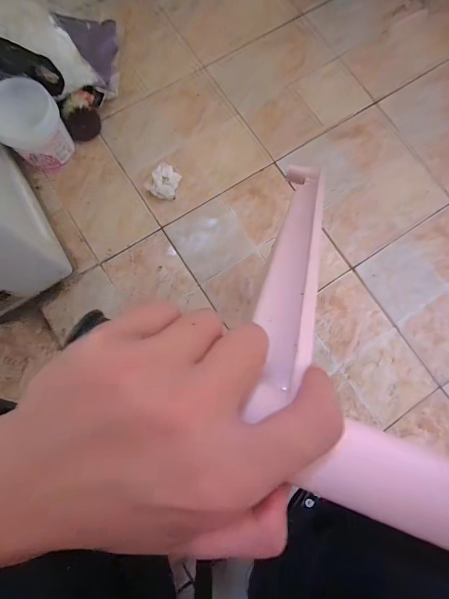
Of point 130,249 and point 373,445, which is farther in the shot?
point 130,249

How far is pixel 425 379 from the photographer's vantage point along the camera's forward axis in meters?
0.598

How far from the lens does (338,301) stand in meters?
0.612

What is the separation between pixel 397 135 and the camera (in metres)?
0.680

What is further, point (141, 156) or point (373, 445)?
point (141, 156)

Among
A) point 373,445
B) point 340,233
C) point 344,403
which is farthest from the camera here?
point 340,233

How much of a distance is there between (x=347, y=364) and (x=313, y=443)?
0.548 m

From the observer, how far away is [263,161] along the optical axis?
65.9cm

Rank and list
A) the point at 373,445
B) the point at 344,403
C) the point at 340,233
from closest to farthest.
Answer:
the point at 373,445, the point at 344,403, the point at 340,233

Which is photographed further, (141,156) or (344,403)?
(141,156)

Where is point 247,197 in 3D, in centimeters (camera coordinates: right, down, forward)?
(5.2, -22.6, 64.6)

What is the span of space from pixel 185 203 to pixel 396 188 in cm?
48.0

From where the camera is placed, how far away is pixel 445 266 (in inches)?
24.88

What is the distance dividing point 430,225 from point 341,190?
0.221 m

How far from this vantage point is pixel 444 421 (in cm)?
58.1

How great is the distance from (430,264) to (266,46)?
25.69 inches

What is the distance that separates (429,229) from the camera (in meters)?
0.652

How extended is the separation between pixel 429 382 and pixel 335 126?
1.930 ft

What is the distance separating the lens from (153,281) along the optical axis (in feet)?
2.002

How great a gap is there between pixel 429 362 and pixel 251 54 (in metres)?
0.821

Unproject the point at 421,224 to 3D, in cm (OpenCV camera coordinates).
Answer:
(44.5, -16.9, 65.5)

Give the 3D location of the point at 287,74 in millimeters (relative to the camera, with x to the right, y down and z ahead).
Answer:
(152, -541, 698)

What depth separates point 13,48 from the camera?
462 millimetres
